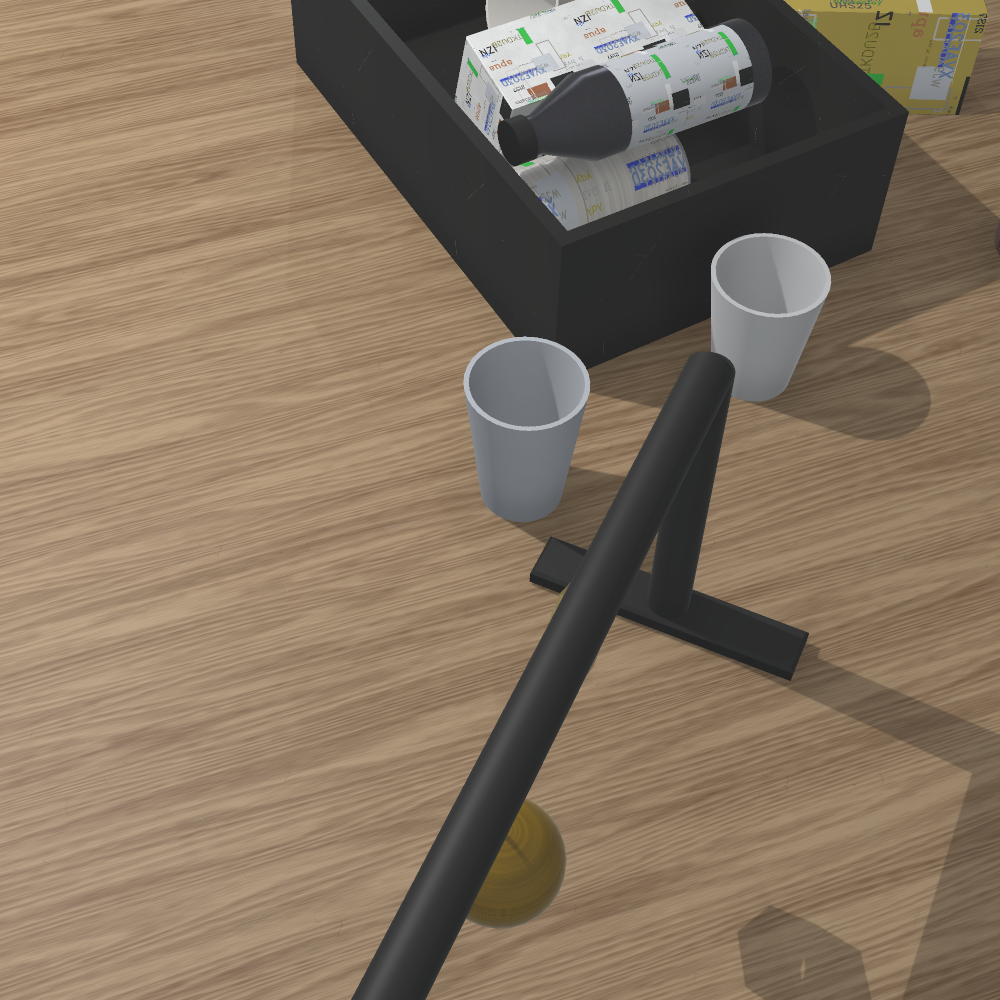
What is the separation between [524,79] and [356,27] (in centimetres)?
12.1

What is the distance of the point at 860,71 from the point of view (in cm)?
106.4

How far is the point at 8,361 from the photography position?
1051 mm

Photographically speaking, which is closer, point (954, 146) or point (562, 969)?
point (562, 969)

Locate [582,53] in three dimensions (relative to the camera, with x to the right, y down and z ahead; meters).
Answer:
(0.057, -0.306, 1.115)

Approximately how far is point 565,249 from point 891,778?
354 mm

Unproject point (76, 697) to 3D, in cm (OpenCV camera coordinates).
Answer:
(-23.4, 10.9, 89.8)

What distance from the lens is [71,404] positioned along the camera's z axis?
1030 millimetres

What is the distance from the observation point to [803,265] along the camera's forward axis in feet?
3.33

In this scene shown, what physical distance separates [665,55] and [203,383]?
36.7cm

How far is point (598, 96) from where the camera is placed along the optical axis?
1034mm

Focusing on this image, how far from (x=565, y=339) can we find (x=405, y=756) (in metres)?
0.29

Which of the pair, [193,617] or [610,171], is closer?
[193,617]

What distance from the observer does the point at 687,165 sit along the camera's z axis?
1.10 m

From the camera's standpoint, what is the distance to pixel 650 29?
1134mm

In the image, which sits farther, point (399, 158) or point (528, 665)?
point (399, 158)

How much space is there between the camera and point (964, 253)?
1134mm
